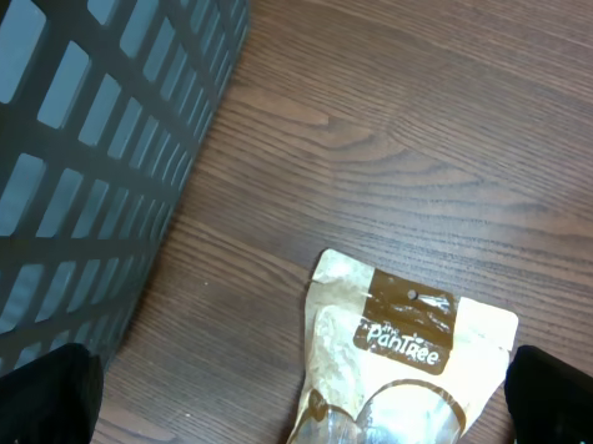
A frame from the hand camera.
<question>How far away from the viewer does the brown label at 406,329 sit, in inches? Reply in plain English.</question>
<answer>The range from the camera to the brown label at 406,329 is 11.9 inches.</answer>
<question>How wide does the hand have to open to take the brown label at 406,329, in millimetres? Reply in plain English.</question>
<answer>The physical width of the brown label at 406,329 comes out to 68 millimetres.</answer>
